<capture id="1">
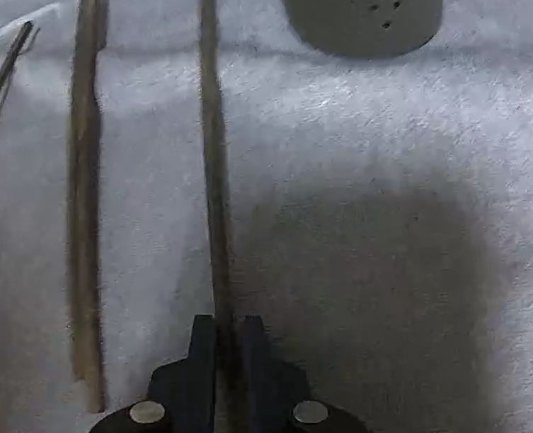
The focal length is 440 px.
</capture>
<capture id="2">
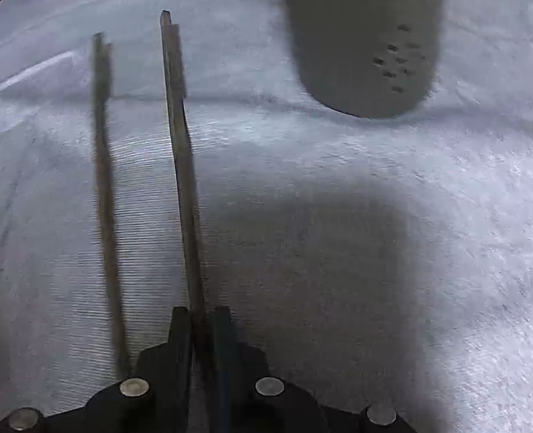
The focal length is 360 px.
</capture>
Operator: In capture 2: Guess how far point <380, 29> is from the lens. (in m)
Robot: 0.115
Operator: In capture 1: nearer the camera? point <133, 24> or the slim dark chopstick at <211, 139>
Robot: slim dark chopstick at <211, 139>
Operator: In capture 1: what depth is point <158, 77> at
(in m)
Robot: 0.191
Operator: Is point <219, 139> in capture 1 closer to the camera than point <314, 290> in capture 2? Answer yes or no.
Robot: no
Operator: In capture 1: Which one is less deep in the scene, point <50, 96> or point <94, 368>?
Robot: point <94, 368>
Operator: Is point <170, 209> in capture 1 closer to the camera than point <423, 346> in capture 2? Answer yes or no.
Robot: no
